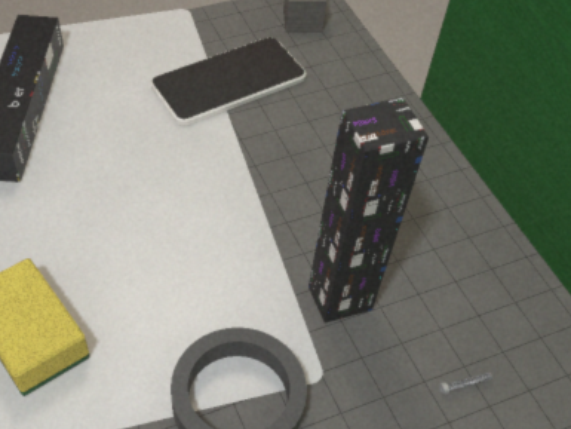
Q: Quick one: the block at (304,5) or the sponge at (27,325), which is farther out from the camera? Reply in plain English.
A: That's the block.
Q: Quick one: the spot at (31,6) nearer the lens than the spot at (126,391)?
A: nope
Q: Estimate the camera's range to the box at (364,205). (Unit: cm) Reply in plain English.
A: Depth: 51.8 cm.
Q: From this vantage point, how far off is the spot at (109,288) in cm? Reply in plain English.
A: The spot at (109,288) sits about 63.5 cm away.
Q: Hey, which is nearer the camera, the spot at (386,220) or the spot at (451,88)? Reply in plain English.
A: The spot at (386,220).
